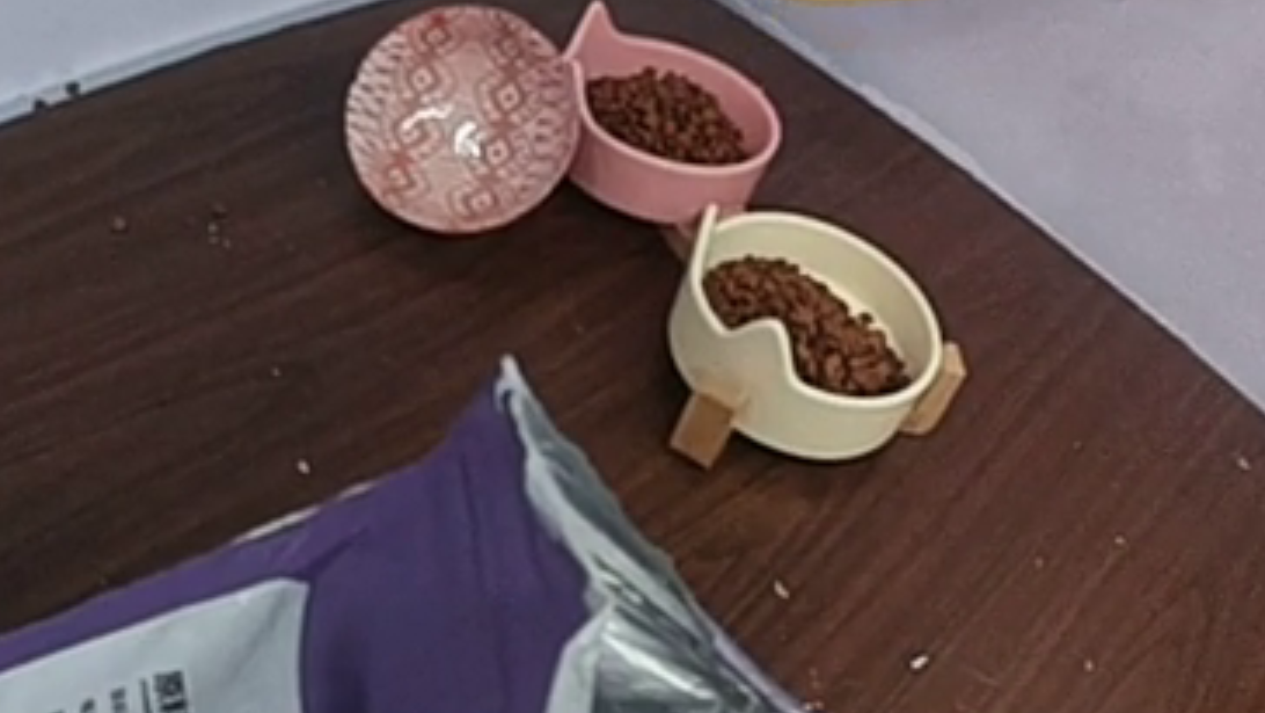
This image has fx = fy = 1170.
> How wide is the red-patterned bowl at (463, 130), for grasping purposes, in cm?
11.7 centimeters.
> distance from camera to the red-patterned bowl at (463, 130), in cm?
60.2 centimeters.
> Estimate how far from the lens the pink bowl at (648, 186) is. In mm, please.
586 millimeters.
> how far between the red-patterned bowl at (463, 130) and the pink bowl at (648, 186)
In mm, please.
101 millimeters.
